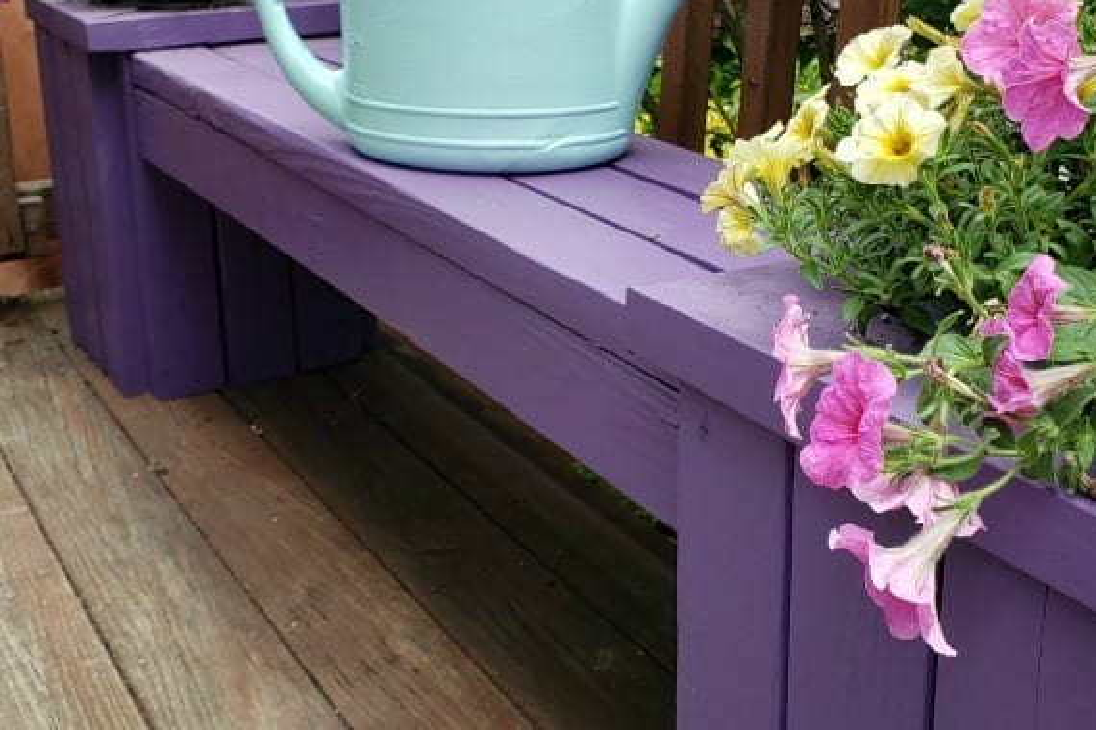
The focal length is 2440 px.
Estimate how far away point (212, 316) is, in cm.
262.1
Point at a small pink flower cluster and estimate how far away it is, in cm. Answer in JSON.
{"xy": [873, 429], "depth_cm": 116.3}
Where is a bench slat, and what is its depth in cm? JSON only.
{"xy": [433, 300], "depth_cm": 177.7}
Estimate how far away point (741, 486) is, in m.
1.399
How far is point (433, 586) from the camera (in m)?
2.123
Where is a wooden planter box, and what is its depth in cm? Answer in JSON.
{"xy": [108, 171], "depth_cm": 252.5}
